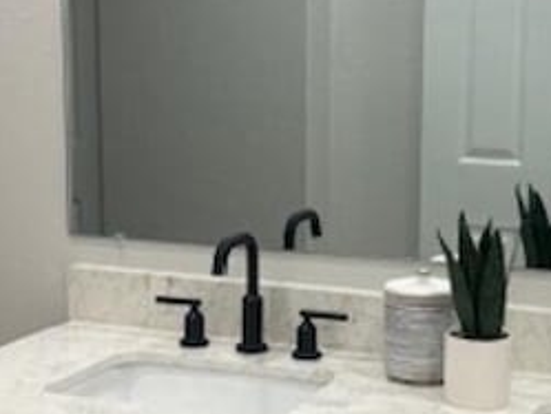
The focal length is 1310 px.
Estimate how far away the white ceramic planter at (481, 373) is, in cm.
201.6
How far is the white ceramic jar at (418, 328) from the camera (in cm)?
213.9
